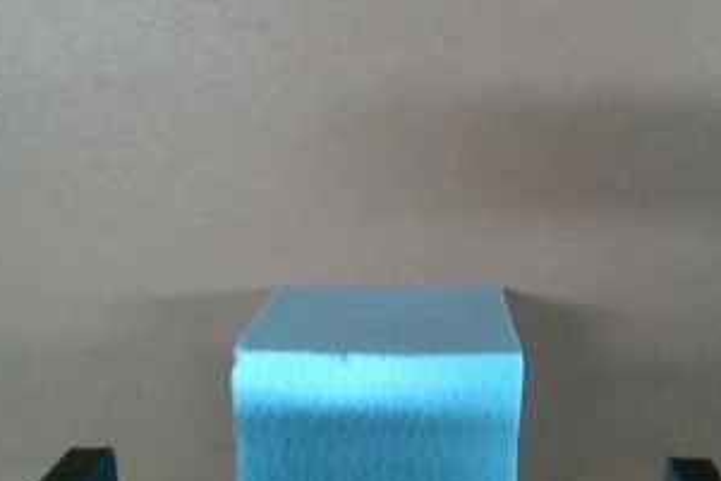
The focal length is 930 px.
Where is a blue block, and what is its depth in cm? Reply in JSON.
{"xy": [377, 396], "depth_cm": 18.1}
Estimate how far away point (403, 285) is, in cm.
24.1
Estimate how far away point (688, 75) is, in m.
0.240
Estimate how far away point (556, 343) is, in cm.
24.3
